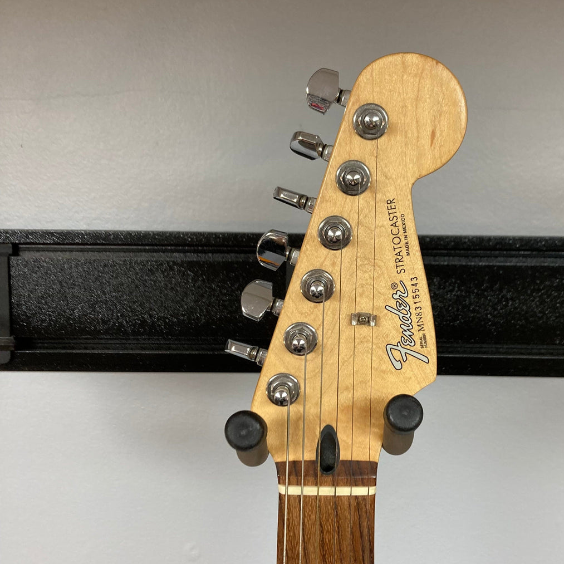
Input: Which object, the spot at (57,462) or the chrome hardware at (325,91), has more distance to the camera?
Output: That would be the spot at (57,462).
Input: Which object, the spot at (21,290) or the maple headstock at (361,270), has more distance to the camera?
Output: That would be the spot at (21,290).
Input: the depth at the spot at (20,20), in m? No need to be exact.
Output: Roughly 0.39 m.
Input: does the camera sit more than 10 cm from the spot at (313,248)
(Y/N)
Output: Y.
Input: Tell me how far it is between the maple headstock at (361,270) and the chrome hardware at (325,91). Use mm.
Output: Looks like 79 mm.
